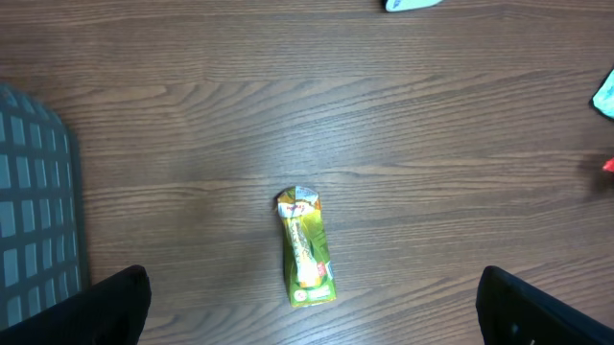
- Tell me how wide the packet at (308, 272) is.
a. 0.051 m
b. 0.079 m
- a
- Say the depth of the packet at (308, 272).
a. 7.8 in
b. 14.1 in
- b
